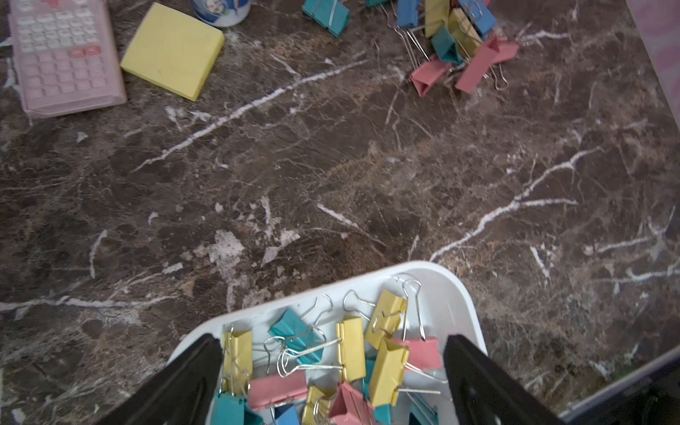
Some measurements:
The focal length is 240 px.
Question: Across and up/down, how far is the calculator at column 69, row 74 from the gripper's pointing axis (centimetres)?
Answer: left by 24.5 cm; up by 9.5 cm

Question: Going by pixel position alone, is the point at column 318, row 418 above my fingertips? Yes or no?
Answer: no

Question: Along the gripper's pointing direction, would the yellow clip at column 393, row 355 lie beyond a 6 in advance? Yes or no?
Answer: no

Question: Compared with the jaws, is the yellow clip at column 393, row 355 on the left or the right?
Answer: right

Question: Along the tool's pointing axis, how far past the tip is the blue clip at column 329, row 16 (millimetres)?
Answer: 273 mm

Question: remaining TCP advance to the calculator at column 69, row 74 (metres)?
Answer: 0.190 m

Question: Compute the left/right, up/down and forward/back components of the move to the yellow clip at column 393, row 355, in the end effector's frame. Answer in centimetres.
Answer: right by 5.4 cm; down by 11.3 cm; forward by 7.2 cm

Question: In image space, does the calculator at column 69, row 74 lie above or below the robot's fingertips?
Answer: above

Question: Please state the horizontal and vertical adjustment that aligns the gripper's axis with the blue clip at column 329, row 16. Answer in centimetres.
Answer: left by 0.3 cm; up by 15.1 cm

